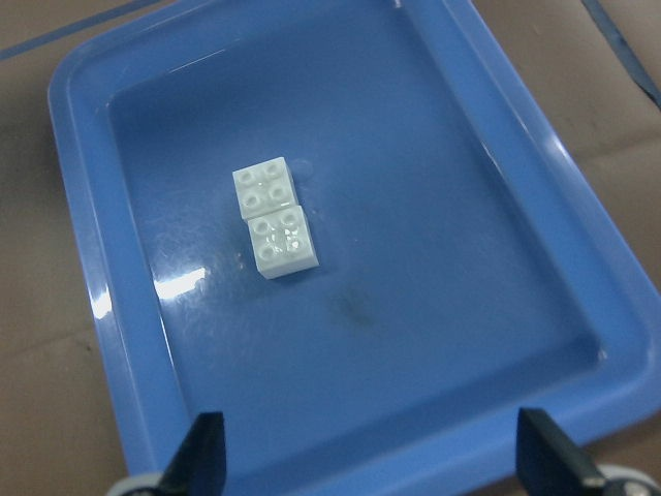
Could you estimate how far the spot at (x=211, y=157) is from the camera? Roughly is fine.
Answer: 0.31 metres
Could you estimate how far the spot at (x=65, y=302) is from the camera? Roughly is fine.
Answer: 0.30 metres
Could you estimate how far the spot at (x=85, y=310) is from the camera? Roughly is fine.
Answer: 0.29 metres
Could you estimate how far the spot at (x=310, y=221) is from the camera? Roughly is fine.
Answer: 0.29 metres
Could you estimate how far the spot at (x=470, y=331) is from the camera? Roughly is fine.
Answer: 0.26 metres
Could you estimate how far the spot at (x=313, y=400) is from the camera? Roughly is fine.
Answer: 0.26 metres
